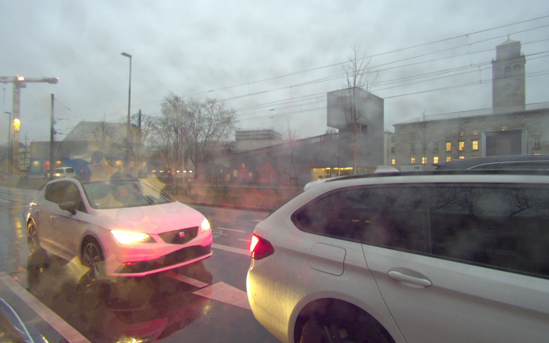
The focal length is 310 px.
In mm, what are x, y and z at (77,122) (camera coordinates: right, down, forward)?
(-22772, -5512, 35096)

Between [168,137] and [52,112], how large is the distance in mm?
33012

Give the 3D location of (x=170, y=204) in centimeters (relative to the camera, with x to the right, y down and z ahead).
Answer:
(-172, 53, 508)

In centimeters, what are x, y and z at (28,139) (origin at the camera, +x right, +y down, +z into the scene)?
(-2883, -358, 3541)

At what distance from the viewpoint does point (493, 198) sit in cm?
169

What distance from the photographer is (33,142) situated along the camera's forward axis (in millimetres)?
35768

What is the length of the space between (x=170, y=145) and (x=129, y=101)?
4849cm

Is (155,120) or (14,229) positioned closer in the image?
(14,229)

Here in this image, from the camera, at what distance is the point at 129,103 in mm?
19261

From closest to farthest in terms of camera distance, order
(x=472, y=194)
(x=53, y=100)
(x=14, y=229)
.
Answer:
(x=472, y=194) < (x=14, y=229) < (x=53, y=100)

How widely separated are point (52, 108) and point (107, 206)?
34.2 metres

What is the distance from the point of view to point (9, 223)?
9289 mm

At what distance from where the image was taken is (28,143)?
116ft

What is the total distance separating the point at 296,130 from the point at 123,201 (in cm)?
2117

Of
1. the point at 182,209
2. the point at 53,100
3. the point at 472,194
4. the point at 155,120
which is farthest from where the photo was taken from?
the point at 155,120

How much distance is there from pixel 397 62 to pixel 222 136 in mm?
77332

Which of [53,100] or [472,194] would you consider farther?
[53,100]

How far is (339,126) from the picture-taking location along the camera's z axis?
44.7 metres

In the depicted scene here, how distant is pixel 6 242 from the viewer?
6.50m

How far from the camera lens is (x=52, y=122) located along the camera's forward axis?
108 ft

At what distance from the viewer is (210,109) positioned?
77.7 metres

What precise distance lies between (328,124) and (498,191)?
44.6 m

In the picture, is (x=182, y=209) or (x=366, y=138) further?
(x=366, y=138)
